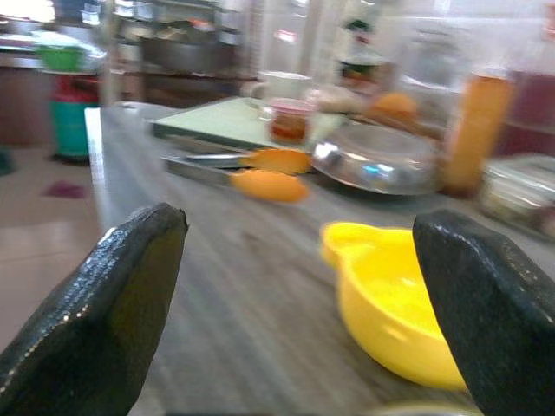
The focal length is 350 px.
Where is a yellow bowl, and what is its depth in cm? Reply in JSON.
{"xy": [395, 316], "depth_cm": 17.0}
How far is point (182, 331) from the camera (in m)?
0.218
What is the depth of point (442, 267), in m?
0.084
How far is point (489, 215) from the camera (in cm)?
43.3
